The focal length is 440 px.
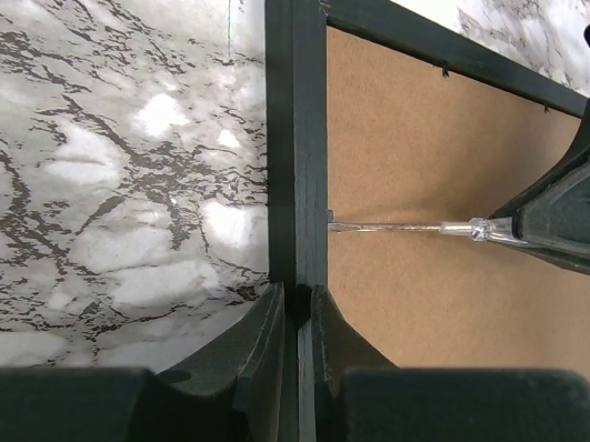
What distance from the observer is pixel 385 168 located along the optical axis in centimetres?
18.0

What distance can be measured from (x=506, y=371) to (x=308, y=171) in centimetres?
12.0

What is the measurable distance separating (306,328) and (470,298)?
0.397ft

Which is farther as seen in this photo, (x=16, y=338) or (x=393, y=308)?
(x=393, y=308)

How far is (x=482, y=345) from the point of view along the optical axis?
0.241m

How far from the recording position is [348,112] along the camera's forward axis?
0.165m

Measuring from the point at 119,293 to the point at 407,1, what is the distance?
0.177 m

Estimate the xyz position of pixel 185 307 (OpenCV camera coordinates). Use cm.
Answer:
(-3.4, 2.7, 13.6)

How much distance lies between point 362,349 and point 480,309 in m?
0.177

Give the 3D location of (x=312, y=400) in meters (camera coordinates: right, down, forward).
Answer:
(0.006, 0.064, 0.153)

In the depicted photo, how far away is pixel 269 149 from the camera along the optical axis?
0.153 m

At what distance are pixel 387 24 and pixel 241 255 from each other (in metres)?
0.108

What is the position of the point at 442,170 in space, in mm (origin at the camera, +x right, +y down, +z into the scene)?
(71, -24, 207)

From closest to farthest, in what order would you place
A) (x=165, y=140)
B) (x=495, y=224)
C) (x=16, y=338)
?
(x=16, y=338) → (x=165, y=140) → (x=495, y=224)

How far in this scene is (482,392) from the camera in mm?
31

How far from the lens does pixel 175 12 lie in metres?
0.132

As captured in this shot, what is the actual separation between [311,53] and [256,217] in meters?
0.058

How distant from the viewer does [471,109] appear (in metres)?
0.221

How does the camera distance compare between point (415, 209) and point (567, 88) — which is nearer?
point (415, 209)

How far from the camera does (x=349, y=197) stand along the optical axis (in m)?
0.167

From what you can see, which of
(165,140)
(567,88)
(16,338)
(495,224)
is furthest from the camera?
(567,88)

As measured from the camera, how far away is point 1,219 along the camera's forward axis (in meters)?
0.106

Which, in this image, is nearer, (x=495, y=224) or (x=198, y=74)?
(x=198, y=74)
